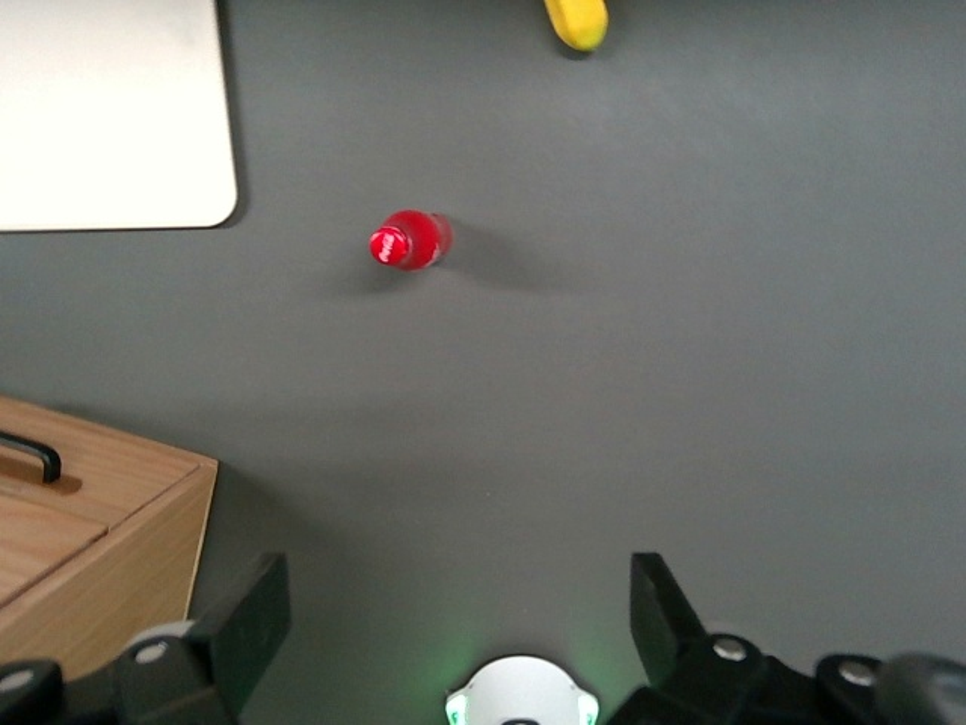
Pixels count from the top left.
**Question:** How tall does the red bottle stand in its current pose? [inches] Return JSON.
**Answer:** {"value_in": 7.2}

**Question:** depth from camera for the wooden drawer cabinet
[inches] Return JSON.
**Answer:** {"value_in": 19.2}

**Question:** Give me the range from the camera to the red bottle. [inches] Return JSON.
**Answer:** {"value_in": 16.9}

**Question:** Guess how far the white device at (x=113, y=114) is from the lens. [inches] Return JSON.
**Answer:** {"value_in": 22.8}

